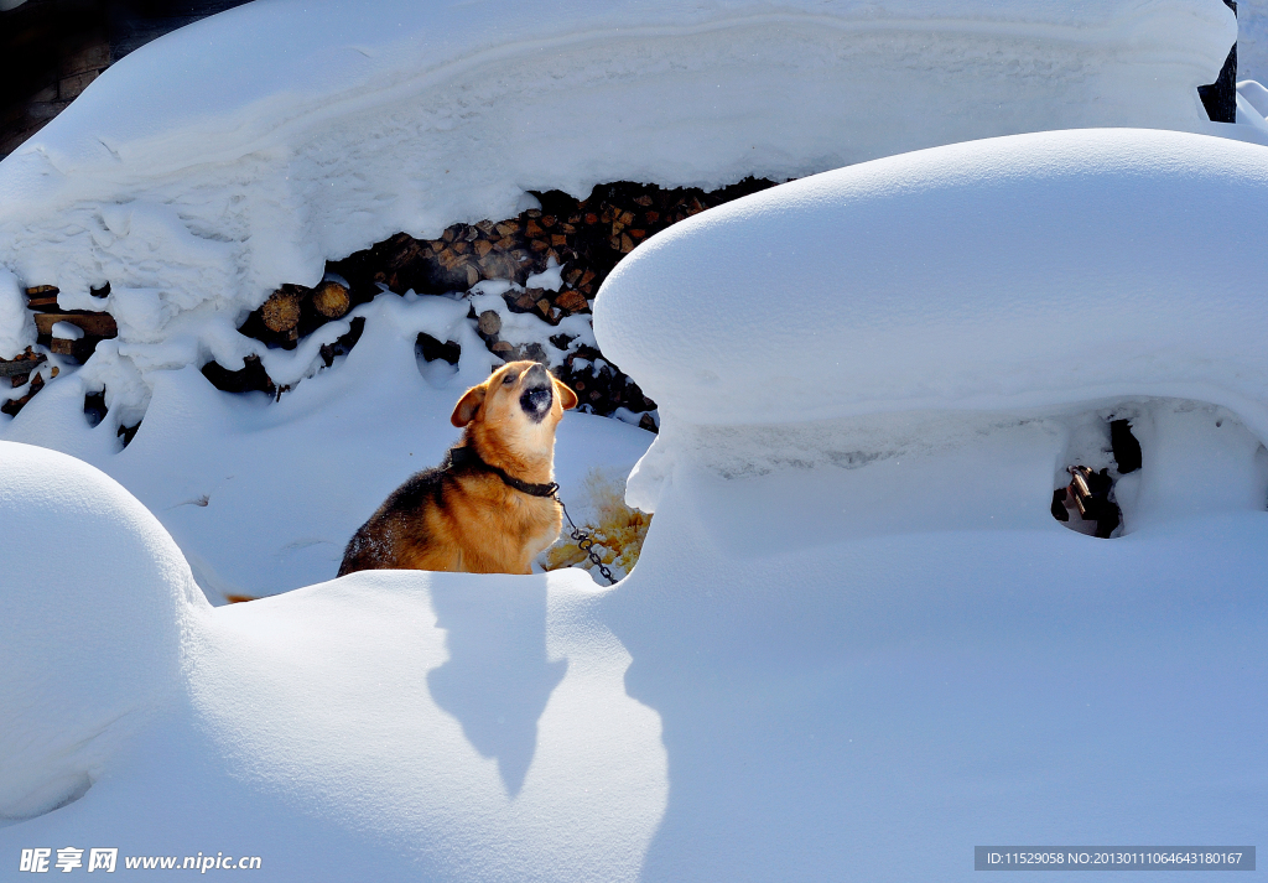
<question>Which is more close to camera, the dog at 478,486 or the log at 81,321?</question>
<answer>dog</answer>
